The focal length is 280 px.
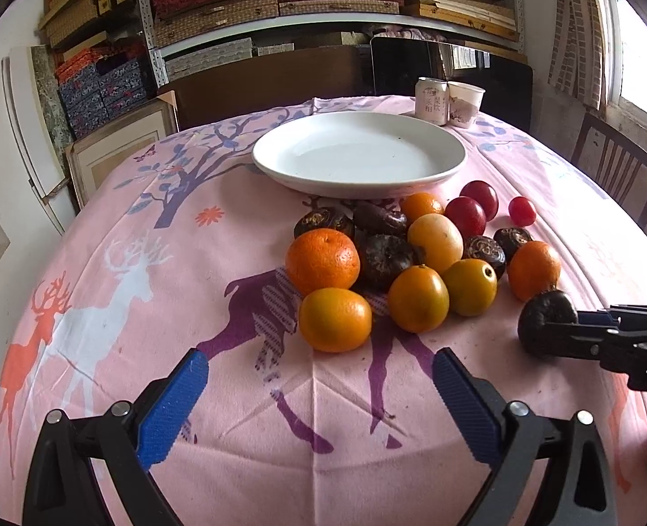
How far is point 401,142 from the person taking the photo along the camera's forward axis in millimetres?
353

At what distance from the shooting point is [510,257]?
17.7 cm

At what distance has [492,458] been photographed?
5.3 cm

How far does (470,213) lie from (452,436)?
16.0cm

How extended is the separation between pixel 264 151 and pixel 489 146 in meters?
0.345

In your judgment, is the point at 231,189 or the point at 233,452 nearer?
the point at 233,452

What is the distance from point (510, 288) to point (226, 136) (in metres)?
0.503

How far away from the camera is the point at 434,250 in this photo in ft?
0.552

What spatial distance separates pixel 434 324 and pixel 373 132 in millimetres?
330

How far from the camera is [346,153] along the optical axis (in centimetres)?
33.3

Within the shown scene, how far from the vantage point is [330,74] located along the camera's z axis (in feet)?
3.175

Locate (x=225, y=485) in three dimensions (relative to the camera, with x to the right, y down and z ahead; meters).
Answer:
(-0.049, 0.111, 0.098)

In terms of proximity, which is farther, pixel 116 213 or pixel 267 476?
pixel 116 213

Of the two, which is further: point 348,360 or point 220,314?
point 220,314

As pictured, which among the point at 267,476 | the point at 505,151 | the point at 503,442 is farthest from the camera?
the point at 505,151

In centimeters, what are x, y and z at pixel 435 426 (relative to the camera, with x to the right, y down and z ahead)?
(5.8, 8.3, 11.5)

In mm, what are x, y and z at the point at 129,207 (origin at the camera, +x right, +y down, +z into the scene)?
(-271, -81, 309)

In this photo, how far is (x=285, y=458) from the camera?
0.110m

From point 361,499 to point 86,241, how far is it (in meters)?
0.394

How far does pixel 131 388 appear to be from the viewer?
13.7 cm

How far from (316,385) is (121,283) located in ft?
0.656

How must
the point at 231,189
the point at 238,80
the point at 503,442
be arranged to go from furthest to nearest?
the point at 238,80, the point at 231,189, the point at 503,442

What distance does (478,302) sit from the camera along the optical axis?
0.142m
